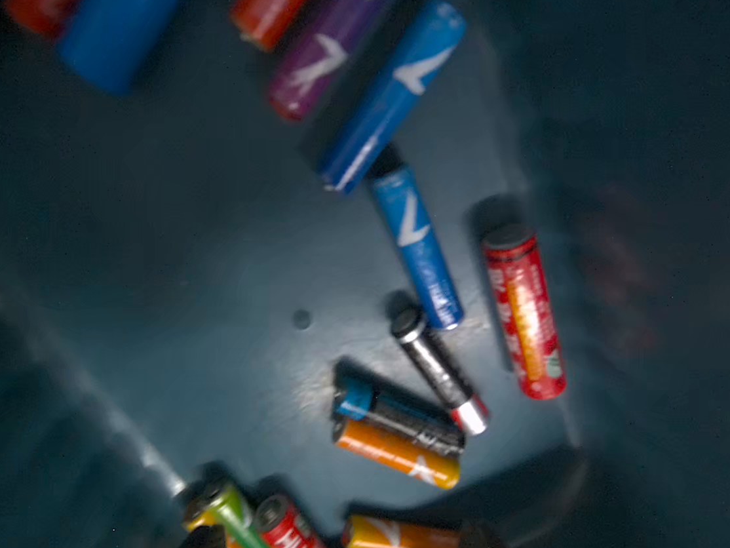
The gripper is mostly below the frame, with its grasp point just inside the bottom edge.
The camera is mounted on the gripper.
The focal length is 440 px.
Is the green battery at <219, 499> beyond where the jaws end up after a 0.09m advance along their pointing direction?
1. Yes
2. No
2. No
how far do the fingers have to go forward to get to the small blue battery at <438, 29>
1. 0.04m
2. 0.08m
1. 0.04m
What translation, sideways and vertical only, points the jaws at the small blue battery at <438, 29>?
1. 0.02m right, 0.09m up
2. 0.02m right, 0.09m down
1. 0.02m right, 0.09m up
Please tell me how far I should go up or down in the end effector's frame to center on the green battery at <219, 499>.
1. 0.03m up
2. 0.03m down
2. 0.03m down
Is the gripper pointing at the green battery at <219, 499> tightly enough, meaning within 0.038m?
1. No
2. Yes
1. No
